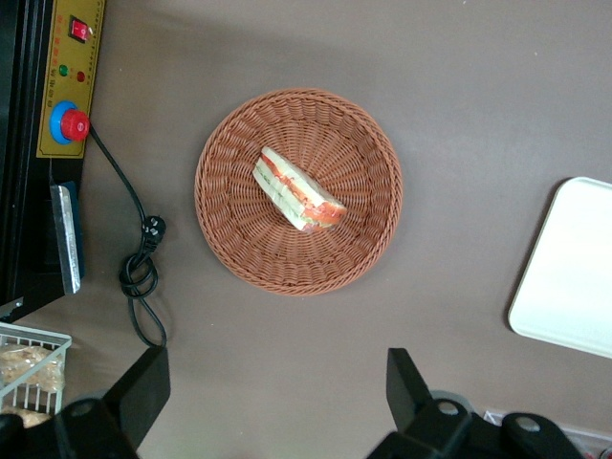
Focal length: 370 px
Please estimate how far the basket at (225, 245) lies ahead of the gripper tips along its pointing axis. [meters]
Estimated 0.388 m.
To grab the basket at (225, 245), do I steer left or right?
The answer is left.
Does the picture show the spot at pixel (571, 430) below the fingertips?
Yes.
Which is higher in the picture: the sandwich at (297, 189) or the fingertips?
The sandwich at (297, 189) is higher in the picture.
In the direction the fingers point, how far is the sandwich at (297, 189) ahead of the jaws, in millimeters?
317 mm more.
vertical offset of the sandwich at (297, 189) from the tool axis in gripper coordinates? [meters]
Move 0.057 m up.
